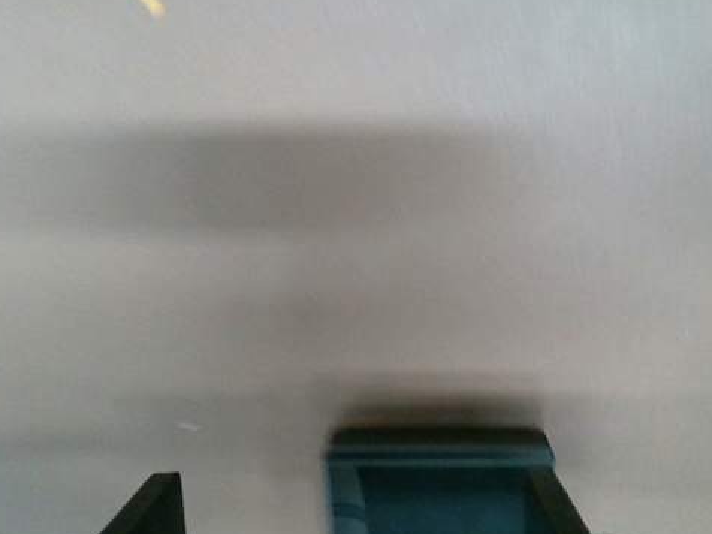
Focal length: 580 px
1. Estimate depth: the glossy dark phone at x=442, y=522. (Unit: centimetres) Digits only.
18.3
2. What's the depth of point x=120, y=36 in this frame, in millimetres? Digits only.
167
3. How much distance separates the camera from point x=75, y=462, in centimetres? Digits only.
20.9
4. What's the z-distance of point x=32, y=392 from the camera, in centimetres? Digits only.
20.3
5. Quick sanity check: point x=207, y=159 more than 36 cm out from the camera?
no
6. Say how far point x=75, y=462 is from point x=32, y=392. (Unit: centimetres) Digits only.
2.9
